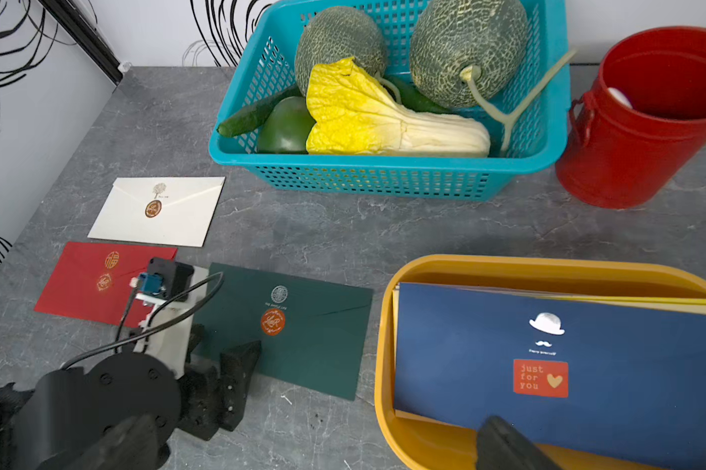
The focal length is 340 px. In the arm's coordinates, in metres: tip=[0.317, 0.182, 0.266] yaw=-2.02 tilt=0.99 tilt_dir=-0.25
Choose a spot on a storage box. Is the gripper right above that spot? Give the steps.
Storage box: pixel (425, 447)
Going straight down, the gripper lands at: (391, 437)
Offset right in the image: about 0.023 m
Offset up in the image: about -0.007 m
Image right, in the arm's axes = (cos(yaw), sin(yaw)) = (cos(-2.02), sin(-2.02)) = (-0.434, -0.901)
Image up, in the arm's axes = (-sin(yaw), cos(yaw)) = (0.901, -0.434)
Move = offset right * image right + offset up * image up = 0.023 * (-0.434, -0.901) + (-0.007) * (0.901, -0.434) = (-0.016, -0.018) m
Target = tip + move = (0.317, 0.182) + (-0.016, -0.018) = (0.301, 0.164) m
Length of the move = sqrt((-0.016)^2 + (-0.018)^2) = 0.024 m
Lined up (within 0.02 m)? 0.024 >= 0.02, so no
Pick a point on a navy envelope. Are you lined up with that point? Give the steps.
Navy envelope: pixel (570, 338)
Going straight down, the gripper lands at: (391, 437)
Offset right in the image: about 0.139 m
Offset up in the image: about 0.062 m
Image right, in the arm's axes = (cos(yaw), sin(yaw)) = (cos(-2.02), sin(-2.02)) = (-0.434, -0.901)
Image up, in the arm's axes = (-sin(yaw), cos(yaw)) = (0.901, -0.434)
Move = offset right * image right + offset up * image up = 0.139 * (-0.434, -0.901) + 0.062 * (0.901, -0.434) = (-0.004, -0.152) m
Target = tip + move = (0.317, 0.182) + (-0.004, -0.152) = (0.313, 0.030) m
Length of the move = sqrt((-0.004)^2 + (-0.152)^2) = 0.152 m
Lined up (within 0.02 m)? 0.152 >= 0.02, so no
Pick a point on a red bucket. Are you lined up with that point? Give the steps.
Red bucket: pixel (623, 162)
Going straight down, the gripper lands at: (391, 437)
Offset right in the image: about 0.218 m
Offset up in the image: about 0.195 m
Image right, in the arm's axes = (cos(yaw), sin(yaw)) = (cos(-2.02), sin(-2.02)) = (-0.434, -0.901)
Image up, in the arm's axes = (-sin(yaw), cos(yaw)) = (0.901, -0.434)
Move = offset right * image right + offset up * image up = 0.218 * (-0.434, -0.901) + 0.195 * (0.901, -0.434) = (0.081, -0.281) m
Target = tip + move = (0.317, 0.182) + (0.081, -0.281) = (0.398, -0.099) m
Length of the move = sqrt(0.081^2 + (-0.281)^2) = 0.292 m
Lined up (within 0.02 m)? 0.292 >= 0.02, so no
